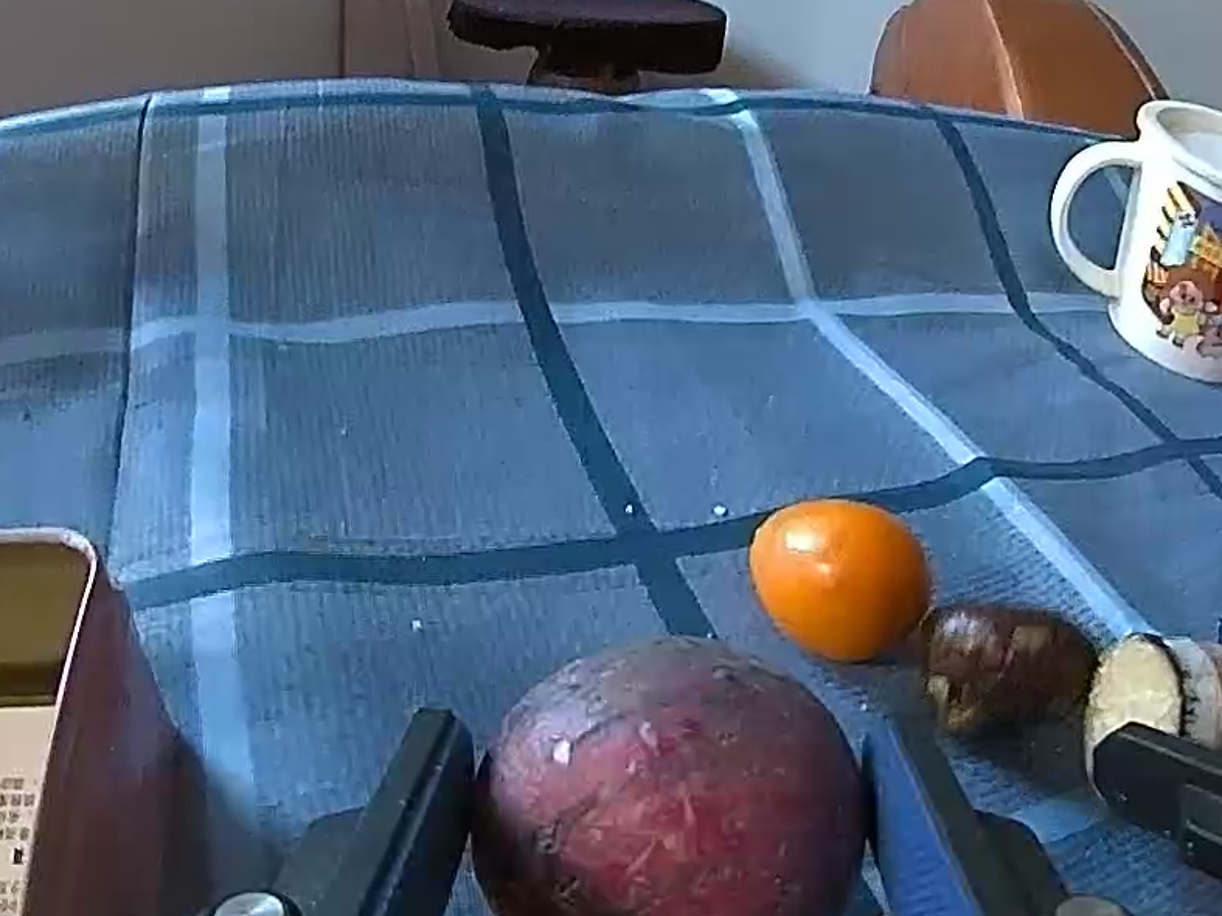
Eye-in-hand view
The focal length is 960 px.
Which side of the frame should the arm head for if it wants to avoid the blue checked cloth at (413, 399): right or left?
right

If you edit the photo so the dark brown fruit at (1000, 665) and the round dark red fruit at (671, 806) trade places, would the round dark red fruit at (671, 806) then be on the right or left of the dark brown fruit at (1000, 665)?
right

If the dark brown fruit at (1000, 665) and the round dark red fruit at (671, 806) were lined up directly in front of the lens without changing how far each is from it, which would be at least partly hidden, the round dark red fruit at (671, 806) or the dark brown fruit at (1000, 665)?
the dark brown fruit

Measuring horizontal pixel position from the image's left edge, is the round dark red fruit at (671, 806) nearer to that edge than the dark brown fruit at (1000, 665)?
yes

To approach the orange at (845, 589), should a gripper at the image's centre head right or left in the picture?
right

